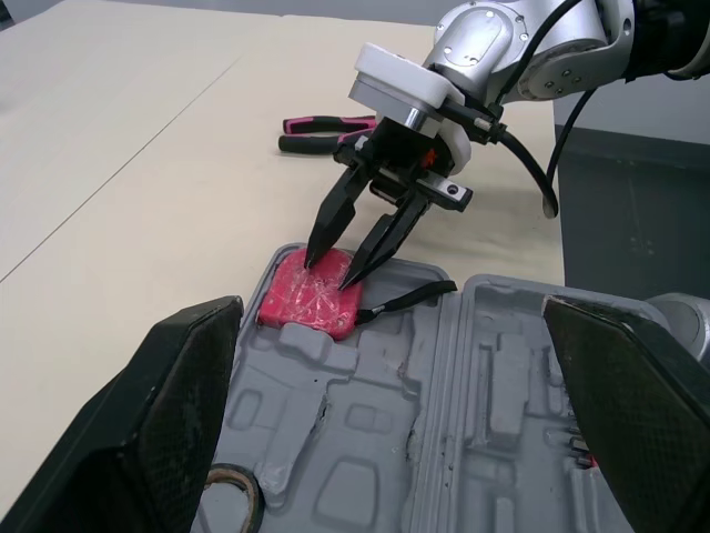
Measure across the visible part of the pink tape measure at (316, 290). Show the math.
Actual size ≈ 5.7 cm
Endpoints: (272, 281), (359, 299)
Apparent size = √((359 - 272)² + (299 - 281)²) = 89 px
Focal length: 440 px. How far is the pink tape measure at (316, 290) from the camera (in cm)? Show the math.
Depth = focal length · actual size / apparent size = 440 · 5.7 / 89 = 28.2 cm
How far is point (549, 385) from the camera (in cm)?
24.2
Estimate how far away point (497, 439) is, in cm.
22.0
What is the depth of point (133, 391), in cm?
6.1
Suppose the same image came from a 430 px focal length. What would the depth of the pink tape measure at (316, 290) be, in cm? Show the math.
Depth = focal length · actual size / apparent size = 430 · 5.7 / 89 = 27.5 cm
